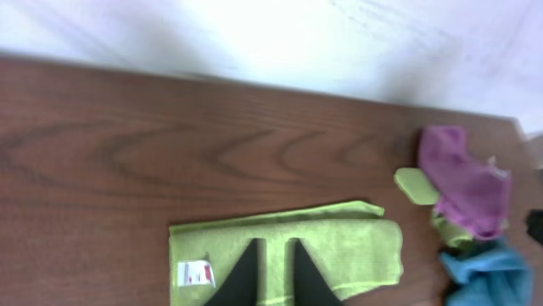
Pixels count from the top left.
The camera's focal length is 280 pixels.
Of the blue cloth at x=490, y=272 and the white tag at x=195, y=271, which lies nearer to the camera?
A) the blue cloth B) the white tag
B

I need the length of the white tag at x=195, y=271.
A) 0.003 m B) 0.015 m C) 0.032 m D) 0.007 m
C

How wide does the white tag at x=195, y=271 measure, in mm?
21 mm

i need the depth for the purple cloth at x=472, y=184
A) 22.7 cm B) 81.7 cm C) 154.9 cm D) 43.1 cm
D

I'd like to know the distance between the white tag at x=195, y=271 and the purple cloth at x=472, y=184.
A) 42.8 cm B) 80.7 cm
A

